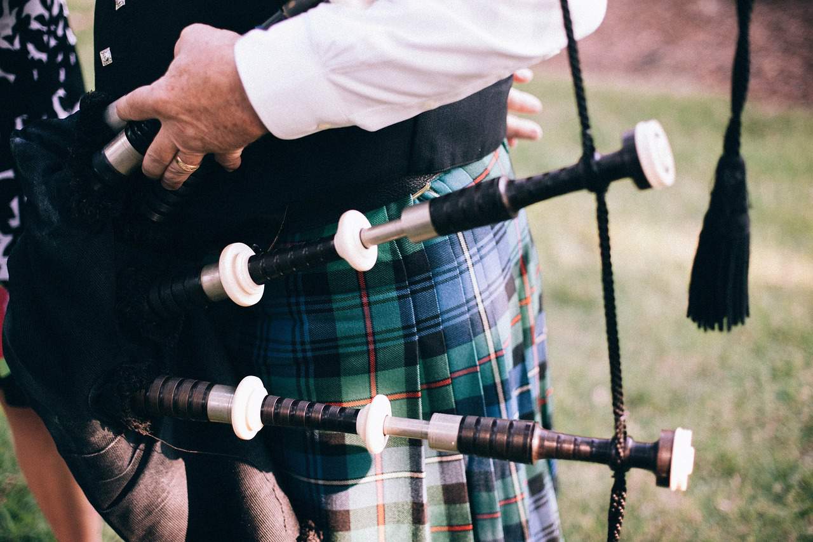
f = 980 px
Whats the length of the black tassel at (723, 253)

Probably 12 cm.

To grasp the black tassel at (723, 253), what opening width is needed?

4 cm or so.

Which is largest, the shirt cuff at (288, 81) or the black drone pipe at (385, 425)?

The black drone pipe, at its longest.

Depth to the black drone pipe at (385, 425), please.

74 cm.

